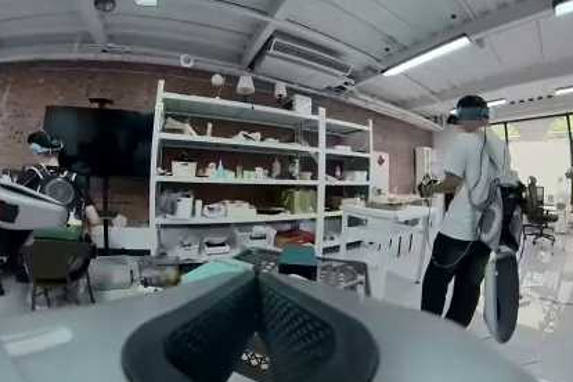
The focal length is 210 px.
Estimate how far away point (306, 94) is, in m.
3.299
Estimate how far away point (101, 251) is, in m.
1.995
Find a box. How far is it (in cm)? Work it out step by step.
Pixel: (296, 262)
Edge pixels: (278, 262), (319, 262)
Size in pixels = 319 - 278 = 41 px
True size ≈ 16.0 cm
Depth = focal length · true size / size in pixels = 210 · 16.0 / 41 = 82.0 cm
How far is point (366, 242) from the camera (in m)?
2.973
